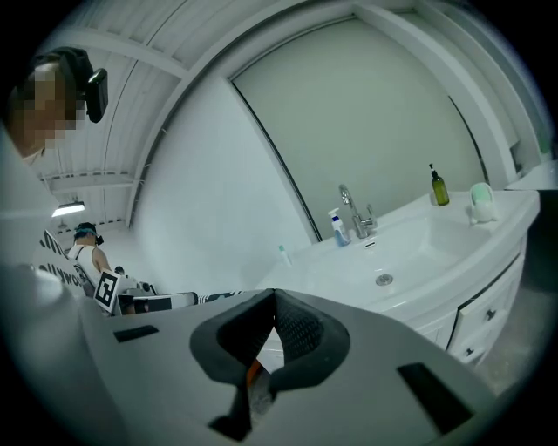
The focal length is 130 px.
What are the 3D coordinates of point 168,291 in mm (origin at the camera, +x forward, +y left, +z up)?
(1698, 1817, -1122)

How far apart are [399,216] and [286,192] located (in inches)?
22.72

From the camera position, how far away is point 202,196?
0.966 meters

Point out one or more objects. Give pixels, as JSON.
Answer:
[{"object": "basin", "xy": [410, 253]}]

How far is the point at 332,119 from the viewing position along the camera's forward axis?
0.683m

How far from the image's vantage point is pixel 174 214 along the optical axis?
1188mm

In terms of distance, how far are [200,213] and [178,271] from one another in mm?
951

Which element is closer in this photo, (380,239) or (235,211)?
(380,239)

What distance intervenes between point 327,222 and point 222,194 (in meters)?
0.739

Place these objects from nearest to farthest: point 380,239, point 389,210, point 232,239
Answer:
point 380,239 → point 389,210 → point 232,239

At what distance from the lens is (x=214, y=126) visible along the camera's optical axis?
0.824m

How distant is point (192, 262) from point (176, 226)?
0.426 m

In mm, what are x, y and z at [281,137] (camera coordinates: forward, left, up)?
(833, -30, 622)

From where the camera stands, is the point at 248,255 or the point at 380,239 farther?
the point at 248,255

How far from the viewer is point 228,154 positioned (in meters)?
0.810

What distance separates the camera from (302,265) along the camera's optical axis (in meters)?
0.613

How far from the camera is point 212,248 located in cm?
101.2

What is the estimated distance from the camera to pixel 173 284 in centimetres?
153.2
